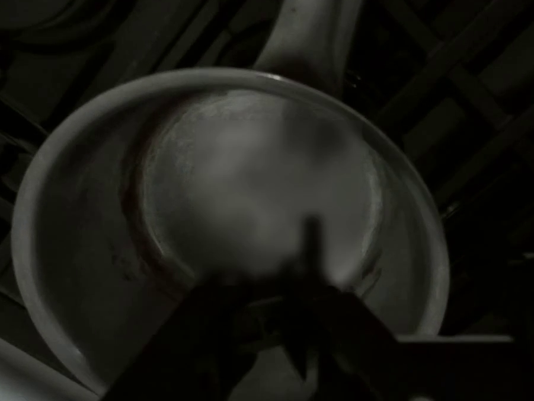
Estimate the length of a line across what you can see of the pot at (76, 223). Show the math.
Actual span ≈ 12.8 cm
Edges: (13, 216), (397, 148)
Apparent span = √((397 − 13)² + (216 − 148)²) = 390 px
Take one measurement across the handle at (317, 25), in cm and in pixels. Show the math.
Actual span ≈ 2.3 cm
Edges: (278, 15), (353, 35)
Apparent span = √((353 − 278)² + (35 − 15)²) = 78 px
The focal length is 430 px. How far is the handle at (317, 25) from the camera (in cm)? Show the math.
Depth = focal length × actual span ÷ apparent span = 430 × 2.3 ÷ 78 = 12.7 cm
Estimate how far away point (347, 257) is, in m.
0.23
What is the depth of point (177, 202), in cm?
22.1
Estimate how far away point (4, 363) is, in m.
0.33
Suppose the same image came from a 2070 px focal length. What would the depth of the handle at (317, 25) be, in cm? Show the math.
Depth = focal length × actual span ÷ apparent span = 2070 × 2.3 ÷ 78 = 61.0 cm
